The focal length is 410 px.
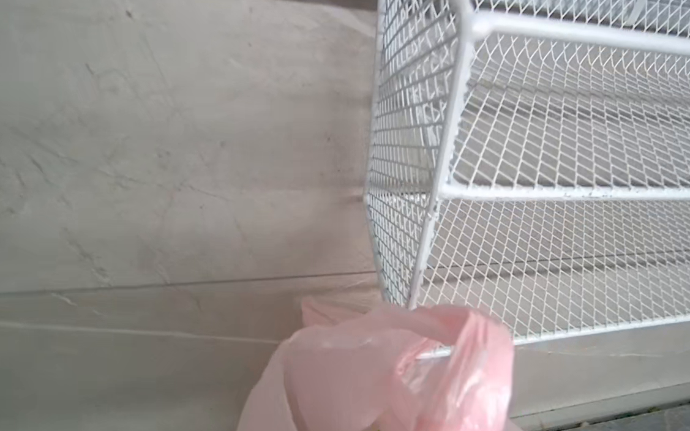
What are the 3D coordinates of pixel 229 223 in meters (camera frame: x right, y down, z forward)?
(-0.065, 0.006, 0.266)

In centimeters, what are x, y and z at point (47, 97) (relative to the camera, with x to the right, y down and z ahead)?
(-12.8, -4.8, 22.2)

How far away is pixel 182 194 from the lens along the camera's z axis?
0.254m

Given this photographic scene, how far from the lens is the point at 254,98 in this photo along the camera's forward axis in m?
0.225

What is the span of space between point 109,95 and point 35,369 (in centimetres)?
19.8

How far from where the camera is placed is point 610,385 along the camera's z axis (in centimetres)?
44.1

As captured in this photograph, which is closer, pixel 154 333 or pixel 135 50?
pixel 135 50

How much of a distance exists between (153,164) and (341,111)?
10.1 cm

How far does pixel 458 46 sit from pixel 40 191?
233 millimetres

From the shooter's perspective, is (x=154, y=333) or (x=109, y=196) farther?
(x=154, y=333)

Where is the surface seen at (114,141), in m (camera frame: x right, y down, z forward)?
(-0.108, -0.032, 0.235)

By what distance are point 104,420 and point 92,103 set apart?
24.2 centimetres

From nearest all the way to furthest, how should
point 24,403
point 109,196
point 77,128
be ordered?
point 77,128 → point 109,196 → point 24,403

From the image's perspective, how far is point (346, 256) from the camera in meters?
0.288

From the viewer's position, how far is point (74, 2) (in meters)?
0.201

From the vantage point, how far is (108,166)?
24.2 cm

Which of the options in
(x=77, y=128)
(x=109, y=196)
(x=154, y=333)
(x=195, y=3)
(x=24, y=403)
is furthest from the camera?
(x=24, y=403)

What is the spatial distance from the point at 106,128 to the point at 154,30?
0.176 ft

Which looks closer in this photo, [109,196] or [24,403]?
[109,196]

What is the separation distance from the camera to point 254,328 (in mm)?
317

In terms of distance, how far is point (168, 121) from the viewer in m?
0.230

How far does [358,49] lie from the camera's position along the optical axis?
0.698 ft

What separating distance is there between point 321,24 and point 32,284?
0.218m
